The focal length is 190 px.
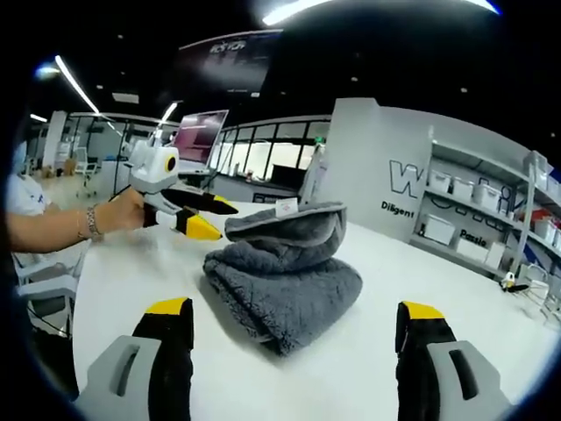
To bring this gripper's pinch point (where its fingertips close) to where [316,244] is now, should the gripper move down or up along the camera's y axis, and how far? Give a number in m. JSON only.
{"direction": "up", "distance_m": 0.025}

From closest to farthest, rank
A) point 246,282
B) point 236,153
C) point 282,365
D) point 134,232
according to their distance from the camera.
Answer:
point 282,365, point 246,282, point 134,232, point 236,153

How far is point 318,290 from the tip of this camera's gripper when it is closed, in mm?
86

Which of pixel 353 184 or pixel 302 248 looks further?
pixel 353 184

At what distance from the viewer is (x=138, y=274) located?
18.5 centimetres

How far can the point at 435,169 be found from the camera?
1966 millimetres

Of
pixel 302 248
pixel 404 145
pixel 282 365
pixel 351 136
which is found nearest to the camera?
pixel 282 365

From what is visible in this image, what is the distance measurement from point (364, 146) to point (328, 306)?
2894mm

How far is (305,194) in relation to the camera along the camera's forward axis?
9.270 feet

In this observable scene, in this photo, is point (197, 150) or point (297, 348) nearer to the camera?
point (297, 348)

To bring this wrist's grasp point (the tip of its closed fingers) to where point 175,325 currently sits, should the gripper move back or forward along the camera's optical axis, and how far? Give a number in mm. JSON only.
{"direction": "back", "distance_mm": 61}

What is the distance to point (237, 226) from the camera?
0.803ft

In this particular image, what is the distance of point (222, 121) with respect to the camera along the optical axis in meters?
0.584

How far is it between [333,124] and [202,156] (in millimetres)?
2794

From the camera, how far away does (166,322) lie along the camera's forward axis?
65 mm

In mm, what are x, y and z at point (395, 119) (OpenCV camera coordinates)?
(1618, -1546, 2275)

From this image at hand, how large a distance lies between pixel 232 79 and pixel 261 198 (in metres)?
2.067

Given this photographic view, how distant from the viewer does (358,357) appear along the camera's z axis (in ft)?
0.509

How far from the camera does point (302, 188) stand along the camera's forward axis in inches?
111.61

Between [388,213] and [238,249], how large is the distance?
2683 millimetres

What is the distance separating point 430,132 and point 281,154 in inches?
139.06

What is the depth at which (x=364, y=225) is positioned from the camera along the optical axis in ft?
8.739

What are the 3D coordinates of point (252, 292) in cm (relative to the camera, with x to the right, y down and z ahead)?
(-3.9, 7.2, 16.9)

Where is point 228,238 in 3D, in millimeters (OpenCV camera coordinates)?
(-88, 27, 245)

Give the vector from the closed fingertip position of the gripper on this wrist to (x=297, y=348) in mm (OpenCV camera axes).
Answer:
(-6, 61, 9)

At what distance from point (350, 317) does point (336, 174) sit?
2808 mm

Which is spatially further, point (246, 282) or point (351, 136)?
point (351, 136)
